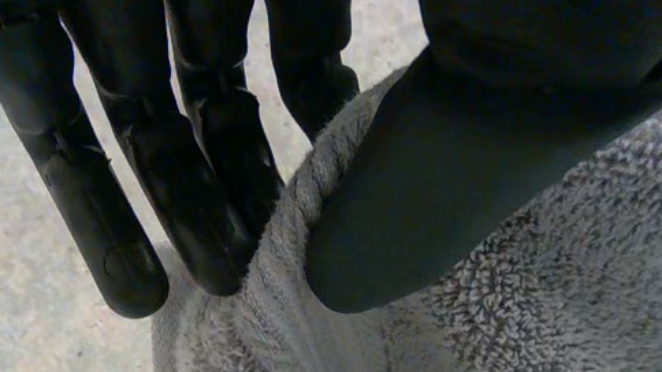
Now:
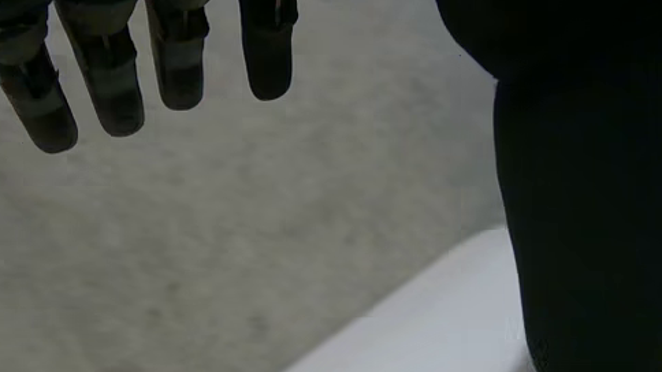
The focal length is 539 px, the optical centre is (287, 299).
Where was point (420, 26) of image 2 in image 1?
out of view
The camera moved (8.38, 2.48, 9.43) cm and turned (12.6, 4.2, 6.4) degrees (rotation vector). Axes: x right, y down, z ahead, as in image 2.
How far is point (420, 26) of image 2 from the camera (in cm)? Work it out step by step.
Same point in image 1: out of view, so can't triangulate
Estimated depth: about 95.9 cm
